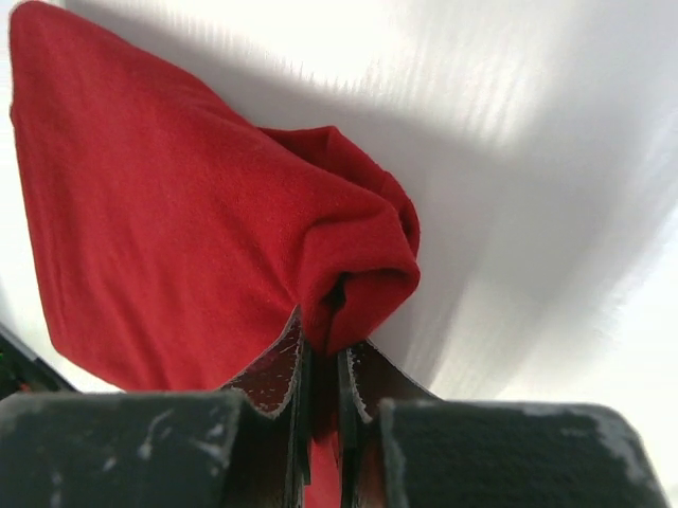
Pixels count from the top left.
Taking 10 inches as the threshold, is point column 245, row 137 beyond it from the camera? Answer: nope
Which has the larger depth value, point column 384, row 113 or point column 54, row 54? Answer: point column 54, row 54
What is the distance between the camera and point column 109, row 160? Answer: 8.0 inches
distance camera point column 655, row 270 Answer: 4.7 inches
Straight-line distance, point column 384, row 113 to point column 54, row 54? Answer: 6.6 inches
Estimate how far from the lens point column 345, row 220 is. Answer: 5.1 inches
Checking: how far is point column 673, row 308 from my camera right now? Answer: 4.8 inches
Compute the norm of the vector from point column 655, row 270 to point column 245, row 137. Answer: 5.5 inches
